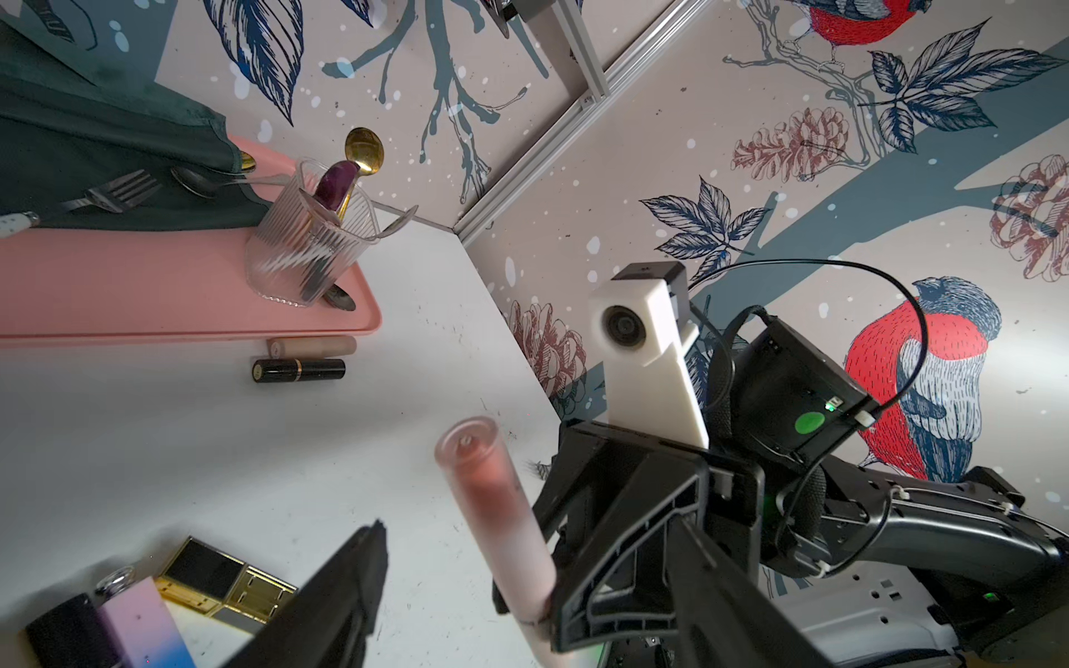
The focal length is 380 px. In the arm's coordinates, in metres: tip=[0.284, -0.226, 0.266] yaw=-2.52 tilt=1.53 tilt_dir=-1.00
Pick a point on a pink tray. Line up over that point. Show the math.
Pink tray: pixel (94, 286)
Going straight down, the gripper lands: below the picture
Offset right in the picture ≈ -0.196 m
Offset up in the picture ≈ 0.192 m
Picture right, in the arm's axes = (cos(yaw), sin(yaw)) = (cos(-2.52), sin(-2.52)) = (-0.813, -0.582)
Picture up, in the arm's axes = (-sin(yaw), cos(yaw)) = (0.582, -0.813)
Move = offset right * picture right + offset up * picture up = -0.196 * (-0.813, -0.582) + 0.192 * (0.582, -0.813) = (0.271, -0.042) m
Goal = tip + move = (0.284, -0.226) + (0.271, -0.042) = (0.555, -0.268) m
Length of the move = sqrt(0.271^2 + (-0.042)^2) = 0.274 m
Lined up before moving (within 0.02 m)? 0.274 >= 0.02, so no
